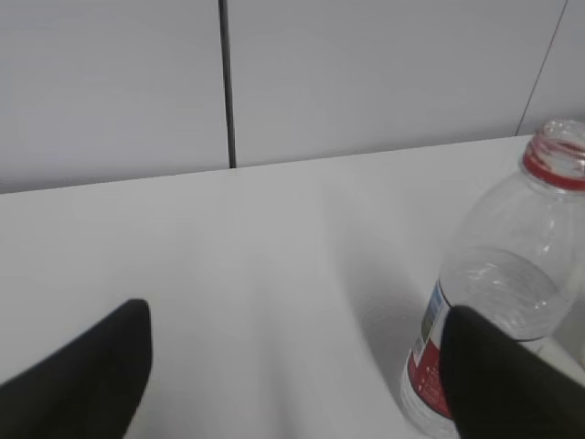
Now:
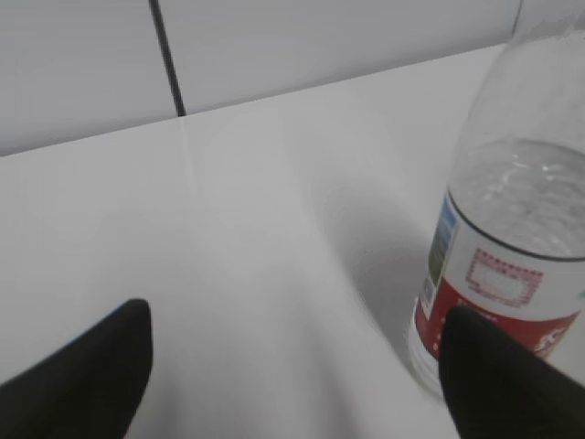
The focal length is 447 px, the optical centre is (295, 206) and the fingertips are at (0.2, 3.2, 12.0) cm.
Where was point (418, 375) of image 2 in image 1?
[405, 411]
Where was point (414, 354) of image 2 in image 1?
[404, 393]
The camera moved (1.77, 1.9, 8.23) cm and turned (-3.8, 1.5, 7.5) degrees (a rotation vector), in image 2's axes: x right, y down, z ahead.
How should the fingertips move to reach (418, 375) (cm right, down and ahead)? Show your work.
Match in image 1: (405, 411)
Lens distortion: small, but the shift is too small to rely on once the turn is undone
Estimated depth: about 24.2 cm
Right of the camera: about 6.6 cm
Down from the camera: about 9.0 cm
Offset = (right, down, depth) - fingertips = (6.6, 9.0, 24.2) - (0.2, 3.2, 12.0) = (6.4, 5.8, 12.2) cm
Between the fingers? no
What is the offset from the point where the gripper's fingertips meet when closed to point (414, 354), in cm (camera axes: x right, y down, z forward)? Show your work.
Match in image 1: (404, 393)
Lens distortion: small, but the shift is too small to rely on once the turn is undone
Estimated depth: about 24.4 cm
Right of the camera = (x - centre x) * depth / focal length = (414 - 295) * 24.4 / 447 = 6.5 cm
Down from the camera = (y - centre y) * depth / focal length = (354 - 206) * 24.4 / 447 = 8.1 cm
Offset = (right, down, depth) - fingertips = (6.5, 8.1, 24.4) - (0.2, 3.2, 12.0) = (6.3, 4.9, 12.4) cm
Between the fingers? no
